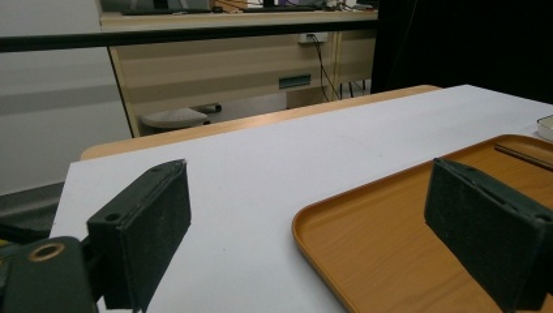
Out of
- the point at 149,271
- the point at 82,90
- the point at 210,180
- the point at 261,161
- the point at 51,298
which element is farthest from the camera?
the point at 82,90

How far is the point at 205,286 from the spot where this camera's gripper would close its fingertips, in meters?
0.136

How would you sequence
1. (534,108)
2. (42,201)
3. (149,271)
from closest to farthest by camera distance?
1. (149,271)
2. (534,108)
3. (42,201)

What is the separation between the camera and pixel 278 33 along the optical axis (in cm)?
110.9

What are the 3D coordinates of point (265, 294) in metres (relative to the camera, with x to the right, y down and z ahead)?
(-0.008, 0.095, 0.195)

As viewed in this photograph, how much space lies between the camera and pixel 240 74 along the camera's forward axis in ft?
4.709

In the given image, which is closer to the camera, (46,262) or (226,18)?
(46,262)

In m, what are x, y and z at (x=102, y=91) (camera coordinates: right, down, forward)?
(-0.732, -0.271, 1.178)

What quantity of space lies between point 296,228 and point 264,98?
7.678 ft

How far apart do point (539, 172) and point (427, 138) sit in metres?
0.128

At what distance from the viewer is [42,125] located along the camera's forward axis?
44.76 inches

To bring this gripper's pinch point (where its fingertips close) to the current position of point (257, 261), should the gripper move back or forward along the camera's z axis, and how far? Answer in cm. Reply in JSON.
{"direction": "forward", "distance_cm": 10.7}

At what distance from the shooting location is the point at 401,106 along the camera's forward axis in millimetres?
535

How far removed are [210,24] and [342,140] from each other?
1018mm

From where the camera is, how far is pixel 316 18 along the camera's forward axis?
4.080 feet

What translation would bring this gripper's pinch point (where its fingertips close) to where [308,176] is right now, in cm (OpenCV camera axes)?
(2.6, 1.6, 21.1)

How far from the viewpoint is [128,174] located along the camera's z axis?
1.093ft

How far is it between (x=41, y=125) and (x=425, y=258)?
4.669ft

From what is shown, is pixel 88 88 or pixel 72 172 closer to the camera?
pixel 72 172

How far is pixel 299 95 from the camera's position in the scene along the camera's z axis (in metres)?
2.032

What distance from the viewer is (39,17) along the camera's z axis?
3.381ft

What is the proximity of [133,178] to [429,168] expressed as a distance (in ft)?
1.124

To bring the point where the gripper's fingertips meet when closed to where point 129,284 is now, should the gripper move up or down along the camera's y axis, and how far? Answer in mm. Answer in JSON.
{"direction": "down", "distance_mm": 20}

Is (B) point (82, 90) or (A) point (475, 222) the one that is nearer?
(A) point (475, 222)

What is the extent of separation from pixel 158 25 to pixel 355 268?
1237mm

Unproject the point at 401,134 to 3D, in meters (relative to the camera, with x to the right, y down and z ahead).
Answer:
(0.185, -0.032, 0.422)

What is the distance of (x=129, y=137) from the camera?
4.276 ft
